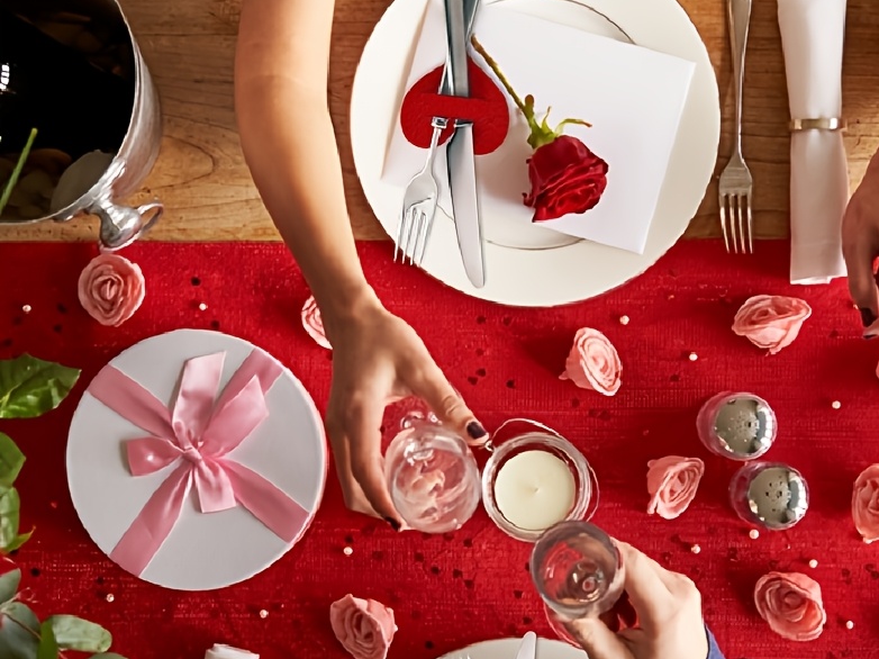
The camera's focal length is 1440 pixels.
need width of the round gift box
Report lengths in centimeters. Number only.
18
How far away does the round gift box sit from the point where this was shot (centimeters)? Number only.
101
